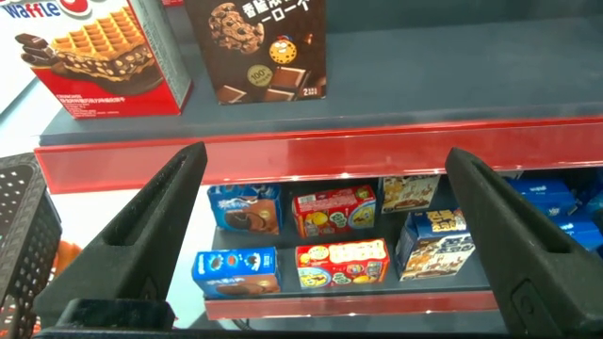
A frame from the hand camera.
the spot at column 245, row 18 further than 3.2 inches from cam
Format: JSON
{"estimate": true}
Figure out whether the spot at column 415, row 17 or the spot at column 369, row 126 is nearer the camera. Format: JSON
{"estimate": "spot at column 369, row 126"}
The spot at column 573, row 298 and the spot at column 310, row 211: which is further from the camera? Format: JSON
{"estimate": "spot at column 310, row 211"}
